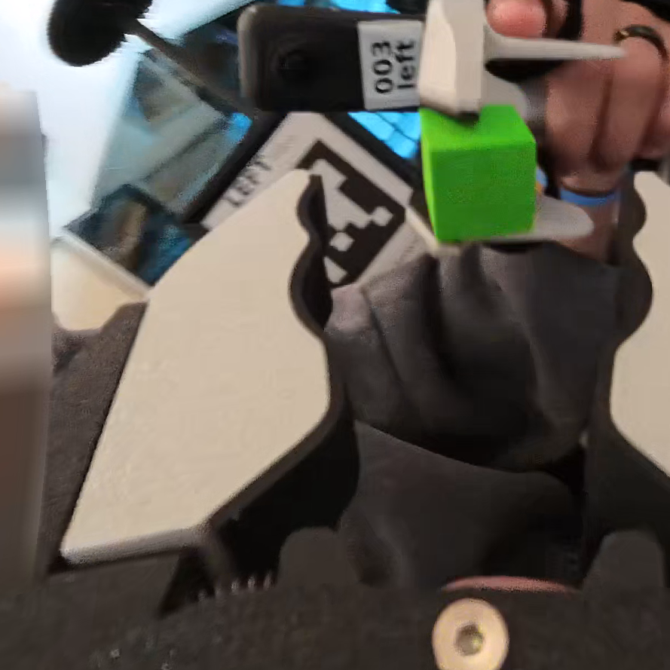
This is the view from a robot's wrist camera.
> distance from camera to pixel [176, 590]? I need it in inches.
Roughly 2.7 inches from the viewpoint.
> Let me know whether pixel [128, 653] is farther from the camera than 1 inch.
yes
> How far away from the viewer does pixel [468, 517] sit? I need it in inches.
Estimated at 15.8 inches.
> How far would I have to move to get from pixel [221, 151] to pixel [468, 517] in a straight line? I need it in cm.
Approximately 467.9 centimetres.
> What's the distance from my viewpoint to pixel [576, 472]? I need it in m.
Around 0.441 metres.
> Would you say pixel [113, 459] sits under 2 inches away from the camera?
no
